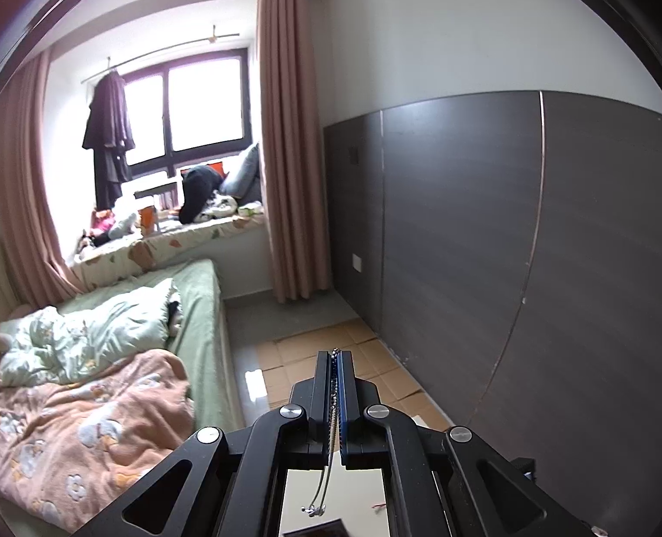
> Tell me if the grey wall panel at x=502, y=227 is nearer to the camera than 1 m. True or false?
true
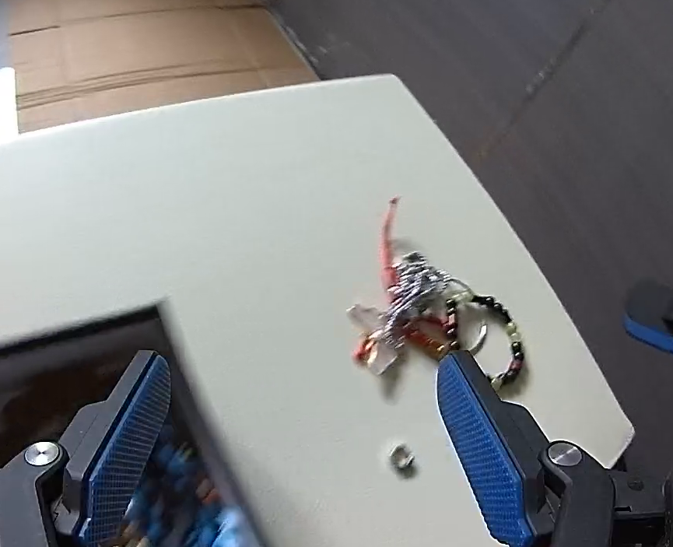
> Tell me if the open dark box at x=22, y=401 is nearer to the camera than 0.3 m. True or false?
true
